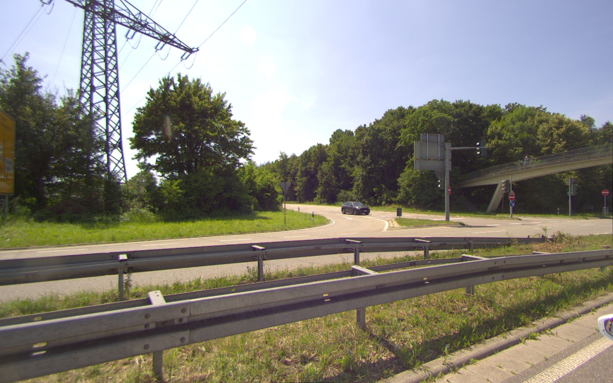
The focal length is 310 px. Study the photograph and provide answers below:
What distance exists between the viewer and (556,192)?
47.4 metres

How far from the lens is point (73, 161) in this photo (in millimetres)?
18778

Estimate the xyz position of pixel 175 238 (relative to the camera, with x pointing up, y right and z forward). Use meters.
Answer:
(-1.80, -5.61, 13.18)

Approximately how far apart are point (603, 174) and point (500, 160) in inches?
760

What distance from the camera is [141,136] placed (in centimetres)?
2651

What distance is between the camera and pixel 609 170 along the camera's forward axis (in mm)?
56644

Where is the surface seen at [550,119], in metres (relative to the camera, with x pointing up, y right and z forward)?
(11.79, 39.76, 51.79)

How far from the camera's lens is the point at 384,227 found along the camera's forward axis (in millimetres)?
18021

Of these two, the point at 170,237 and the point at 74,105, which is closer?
the point at 170,237

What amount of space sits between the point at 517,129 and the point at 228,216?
53428 mm

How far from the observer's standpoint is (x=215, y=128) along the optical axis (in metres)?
25.7

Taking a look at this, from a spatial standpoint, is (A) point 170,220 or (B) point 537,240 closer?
(B) point 537,240

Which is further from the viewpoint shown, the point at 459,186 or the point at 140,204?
the point at 459,186

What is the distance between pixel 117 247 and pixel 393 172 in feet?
206

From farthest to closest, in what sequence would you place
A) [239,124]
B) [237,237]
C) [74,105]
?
[239,124]
[74,105]
[237,237]

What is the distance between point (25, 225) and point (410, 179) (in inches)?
2018

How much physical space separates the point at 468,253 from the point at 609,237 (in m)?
6.91

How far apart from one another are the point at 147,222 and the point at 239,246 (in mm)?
9454

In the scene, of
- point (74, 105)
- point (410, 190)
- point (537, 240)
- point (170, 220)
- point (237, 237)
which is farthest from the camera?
point (410, 190)

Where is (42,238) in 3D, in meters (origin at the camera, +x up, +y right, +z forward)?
(-1.63, -10.08, 11.92)

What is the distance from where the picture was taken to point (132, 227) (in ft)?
51.8

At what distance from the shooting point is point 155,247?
34.0 feet

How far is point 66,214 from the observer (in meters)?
17.4
